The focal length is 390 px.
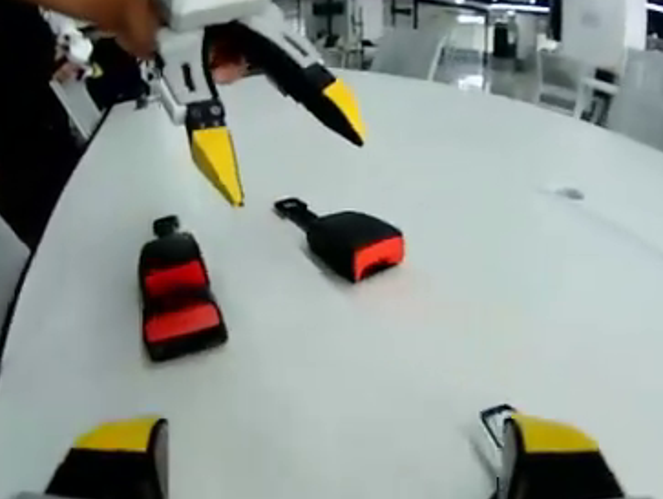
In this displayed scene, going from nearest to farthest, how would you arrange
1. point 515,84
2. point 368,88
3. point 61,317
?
point 61,317
point 368,88
point 515,84

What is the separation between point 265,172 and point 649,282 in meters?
0.462

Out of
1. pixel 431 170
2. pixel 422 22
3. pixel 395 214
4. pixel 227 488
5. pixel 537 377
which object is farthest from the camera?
pixel 422 22

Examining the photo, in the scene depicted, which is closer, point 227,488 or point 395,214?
point 227,488

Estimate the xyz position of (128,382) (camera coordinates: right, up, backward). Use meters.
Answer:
(-0.121, -0.080, -0.199)

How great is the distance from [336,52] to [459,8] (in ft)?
7.073

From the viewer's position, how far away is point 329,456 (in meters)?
0.165

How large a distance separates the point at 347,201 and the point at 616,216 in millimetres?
334

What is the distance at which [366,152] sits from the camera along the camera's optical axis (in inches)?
21.96

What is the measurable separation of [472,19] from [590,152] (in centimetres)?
586.2

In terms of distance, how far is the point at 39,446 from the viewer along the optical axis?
0.150 m

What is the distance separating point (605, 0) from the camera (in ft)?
10.047

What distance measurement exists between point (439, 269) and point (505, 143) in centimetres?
44.2

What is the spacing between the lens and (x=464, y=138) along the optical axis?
0.635 m

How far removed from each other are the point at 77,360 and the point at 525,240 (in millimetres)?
382

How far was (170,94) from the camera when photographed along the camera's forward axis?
0.706 ft

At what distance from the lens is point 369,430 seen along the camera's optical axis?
177 mm

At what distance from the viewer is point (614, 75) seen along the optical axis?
10.905 ft

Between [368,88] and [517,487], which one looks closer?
[517,487]

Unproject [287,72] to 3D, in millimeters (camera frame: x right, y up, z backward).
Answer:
(-30, 124, -248)

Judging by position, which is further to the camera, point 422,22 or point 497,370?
point 422,22

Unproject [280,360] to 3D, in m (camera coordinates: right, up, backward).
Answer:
(-0.030, -0.066, -0.219)

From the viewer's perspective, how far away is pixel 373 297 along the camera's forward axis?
0.886 ft
